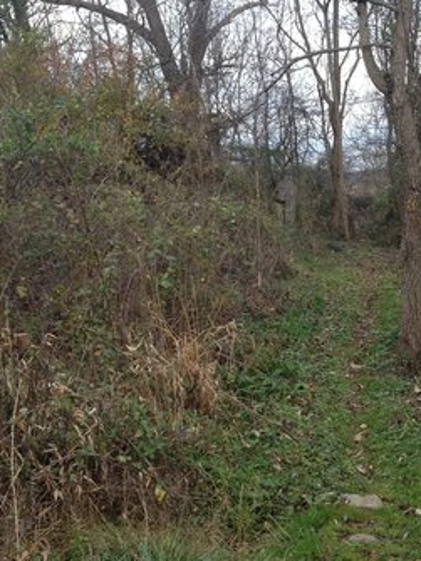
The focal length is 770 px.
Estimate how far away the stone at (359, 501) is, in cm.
582.0
